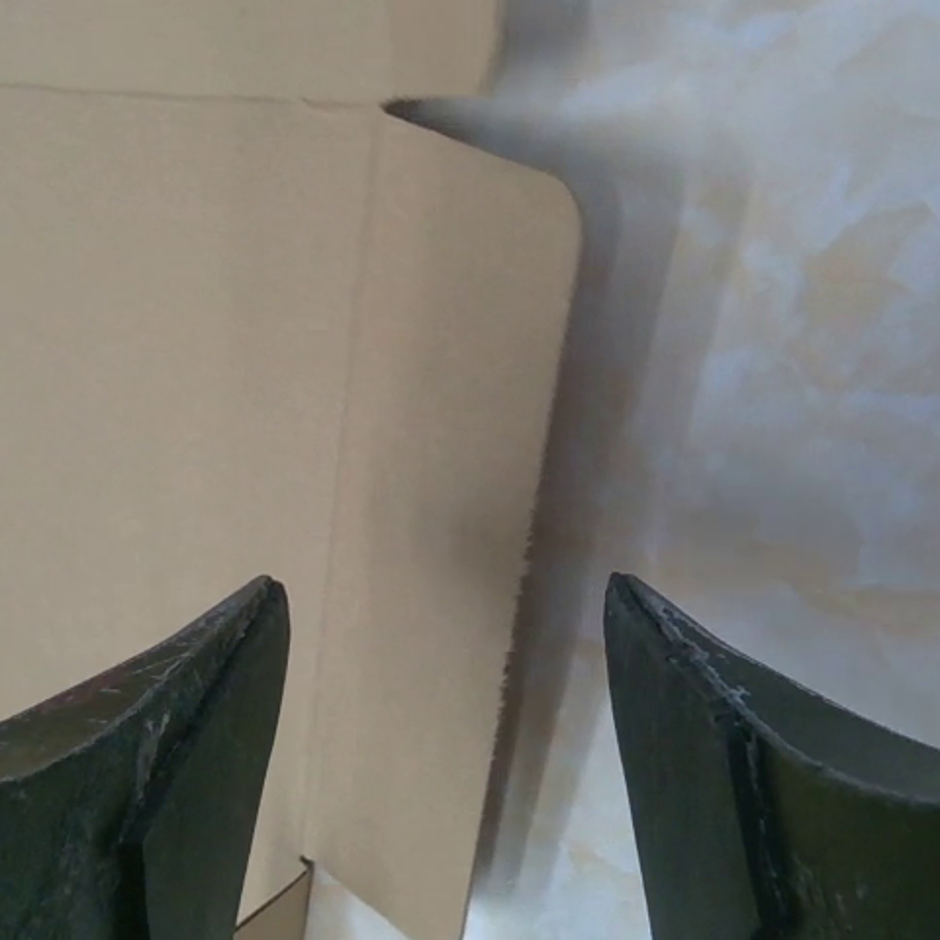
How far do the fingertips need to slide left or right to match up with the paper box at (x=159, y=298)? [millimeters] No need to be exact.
left 81 mm
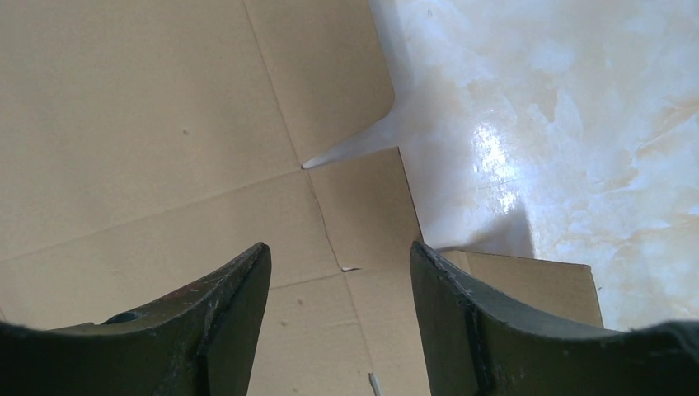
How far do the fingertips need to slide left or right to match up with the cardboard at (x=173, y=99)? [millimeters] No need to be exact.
left 92 mm
